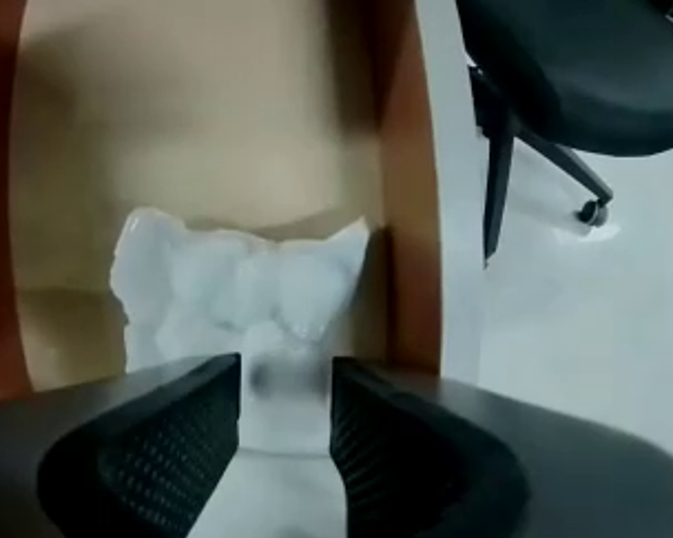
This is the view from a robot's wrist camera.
* **front-most of point (450,127), the open drawer at (182,83):** Point (450,127).
* **point (357,114) / point (5,224) distance:** 16.9cm.
* **depth at point (598,169):** 72.8cm.
